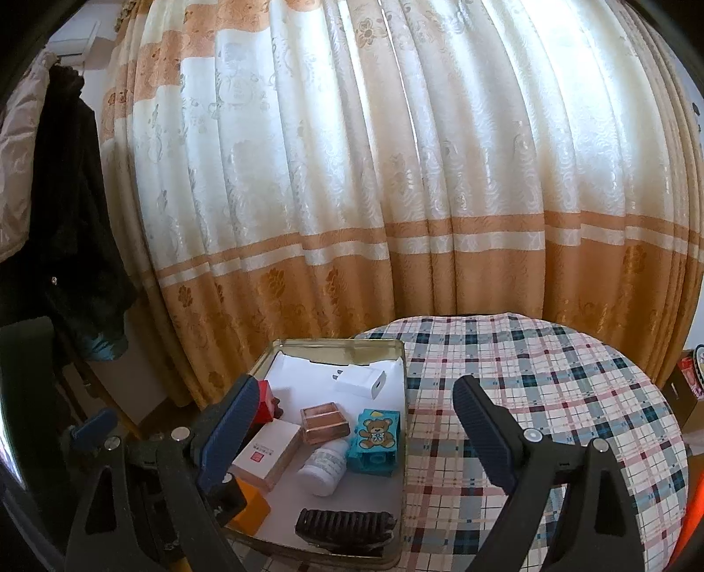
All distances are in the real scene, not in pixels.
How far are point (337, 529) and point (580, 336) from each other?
436 millimetres

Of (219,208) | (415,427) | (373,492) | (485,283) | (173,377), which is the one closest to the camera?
(373,492)

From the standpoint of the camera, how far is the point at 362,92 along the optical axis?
43.3cm

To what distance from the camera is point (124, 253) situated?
77.3 cm

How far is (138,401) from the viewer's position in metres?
0.971

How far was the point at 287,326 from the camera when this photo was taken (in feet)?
2.383

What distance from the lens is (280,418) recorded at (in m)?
0.298

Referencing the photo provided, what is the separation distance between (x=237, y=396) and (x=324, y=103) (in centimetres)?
58.7

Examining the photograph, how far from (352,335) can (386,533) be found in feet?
1.831

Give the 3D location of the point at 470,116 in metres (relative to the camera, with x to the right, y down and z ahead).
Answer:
(0.208, -0.337, 0.371)

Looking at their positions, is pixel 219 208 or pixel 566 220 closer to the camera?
pixel 566 220

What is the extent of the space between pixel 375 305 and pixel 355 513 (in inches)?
18.87

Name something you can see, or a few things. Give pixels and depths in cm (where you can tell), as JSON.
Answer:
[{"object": "copper tin", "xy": [324, 421], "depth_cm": 24.7}, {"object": "round plaid table", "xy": [550, 379], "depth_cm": 28.4}, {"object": "white bottle", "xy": [326, 464], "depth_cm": 20.1}, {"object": "white charger", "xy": [360, 382], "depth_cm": 32.8}, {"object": "metal tray", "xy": [403, 365]}, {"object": "teal bear box", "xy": [374, 440], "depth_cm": 19.4}]

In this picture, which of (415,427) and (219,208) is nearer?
(415,427)

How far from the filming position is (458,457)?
0.745 ft

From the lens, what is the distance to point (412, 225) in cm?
50.4

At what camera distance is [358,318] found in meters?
0.677

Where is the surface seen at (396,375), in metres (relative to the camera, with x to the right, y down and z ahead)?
(0.056, 0.097, 0.354)
